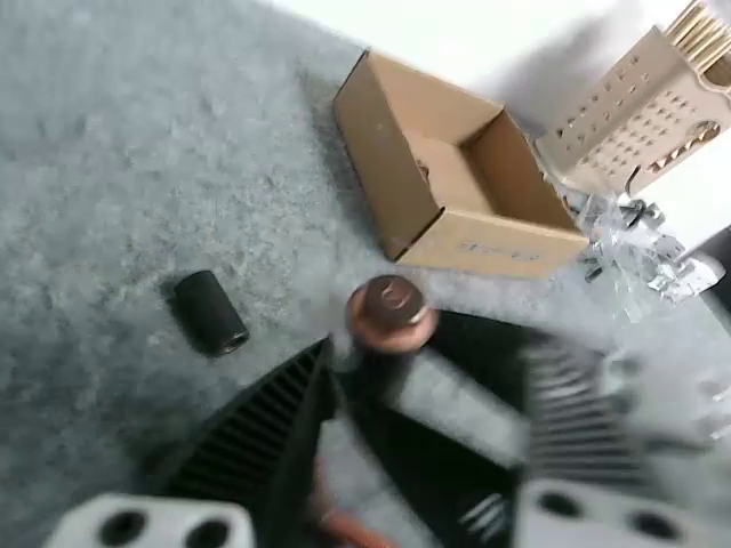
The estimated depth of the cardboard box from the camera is 33 cm.
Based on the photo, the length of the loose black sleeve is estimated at 4 cm.
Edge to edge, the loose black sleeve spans 2 cm.
